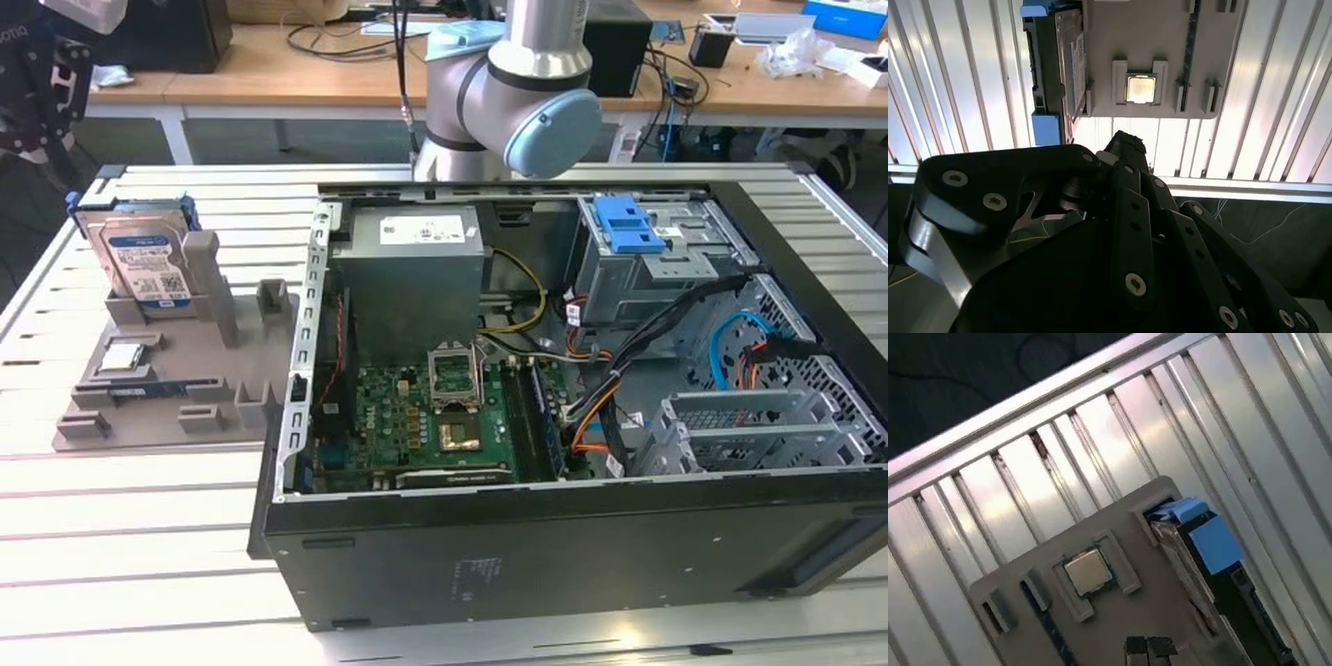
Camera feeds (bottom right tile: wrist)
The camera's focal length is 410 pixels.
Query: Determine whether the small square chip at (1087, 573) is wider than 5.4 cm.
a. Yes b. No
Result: b.
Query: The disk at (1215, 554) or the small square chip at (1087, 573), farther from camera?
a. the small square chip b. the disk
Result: a.
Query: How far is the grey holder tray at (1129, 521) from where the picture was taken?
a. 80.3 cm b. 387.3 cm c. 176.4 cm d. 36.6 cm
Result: d.
